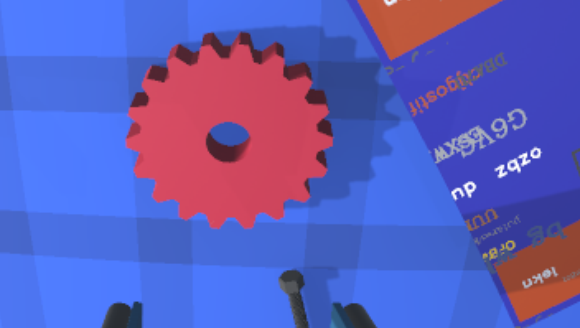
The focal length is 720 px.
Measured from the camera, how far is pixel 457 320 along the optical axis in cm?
22.0

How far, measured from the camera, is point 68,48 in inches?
6.84

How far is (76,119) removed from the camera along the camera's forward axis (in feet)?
0.601

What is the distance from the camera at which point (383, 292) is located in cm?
21.3

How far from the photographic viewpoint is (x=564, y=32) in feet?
0.462

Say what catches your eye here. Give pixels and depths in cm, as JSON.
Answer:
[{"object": "gear", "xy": [246, 101], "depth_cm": 17.2}, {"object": "bolt", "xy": [297, 305], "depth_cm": 20.9}, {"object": "book", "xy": [567, 10], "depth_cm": 13.8}]

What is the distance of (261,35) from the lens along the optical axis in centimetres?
17.4

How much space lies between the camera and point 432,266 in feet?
0.686

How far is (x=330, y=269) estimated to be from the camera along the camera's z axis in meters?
0.209

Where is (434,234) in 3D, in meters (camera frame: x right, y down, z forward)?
(0.042, 0.020, 0.204)
